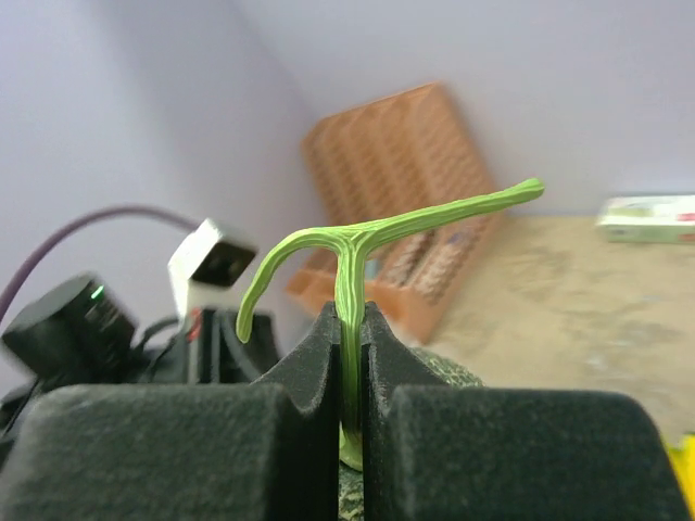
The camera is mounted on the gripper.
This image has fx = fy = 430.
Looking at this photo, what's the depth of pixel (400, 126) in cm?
71.2
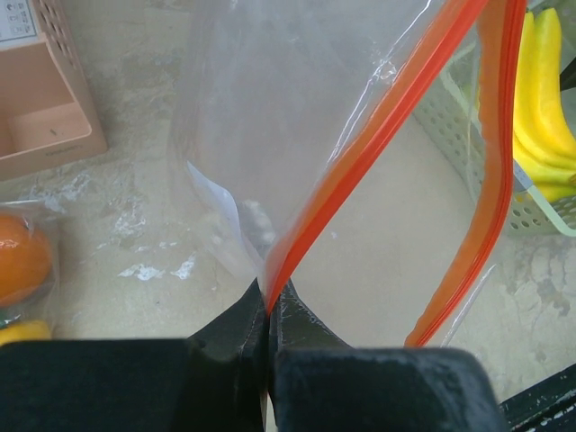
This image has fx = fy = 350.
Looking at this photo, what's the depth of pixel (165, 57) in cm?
38.2
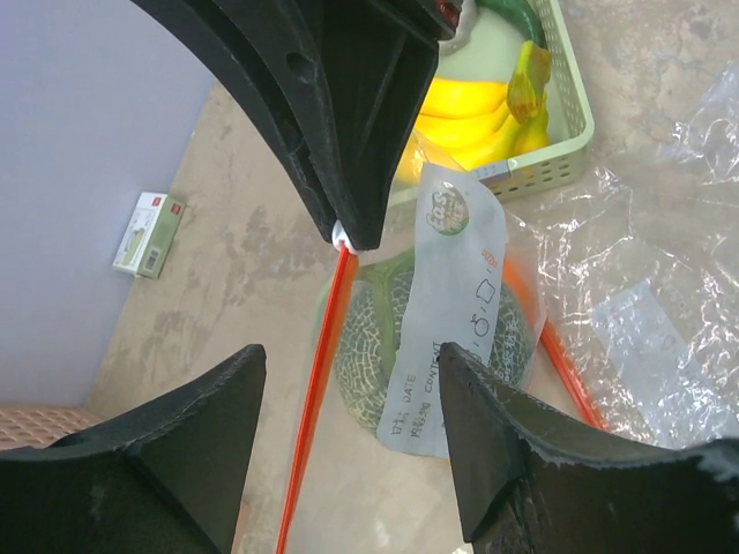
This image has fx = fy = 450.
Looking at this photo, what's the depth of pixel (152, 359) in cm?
56.6
